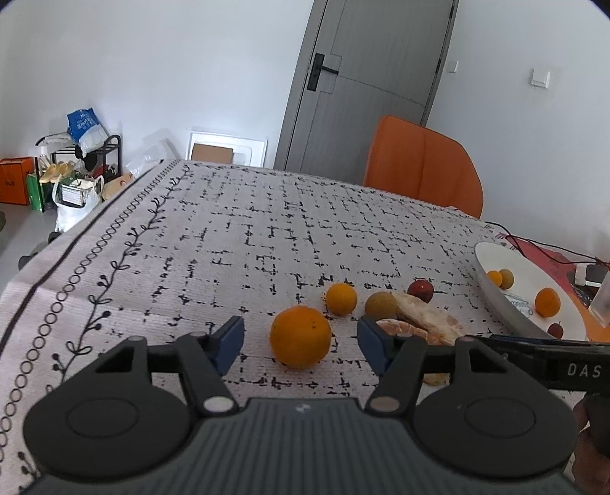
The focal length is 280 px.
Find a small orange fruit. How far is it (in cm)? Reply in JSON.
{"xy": [341, 298], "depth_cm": 21.3}
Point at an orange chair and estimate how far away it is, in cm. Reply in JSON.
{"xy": [423, 163], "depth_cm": 80.3}
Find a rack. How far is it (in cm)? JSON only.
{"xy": [119, 147], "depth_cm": 141.4}
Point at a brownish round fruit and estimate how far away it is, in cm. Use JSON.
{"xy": [380, 303], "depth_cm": 21.3}
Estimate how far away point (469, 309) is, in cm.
26.4
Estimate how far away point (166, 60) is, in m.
1.206
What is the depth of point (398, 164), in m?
0.738
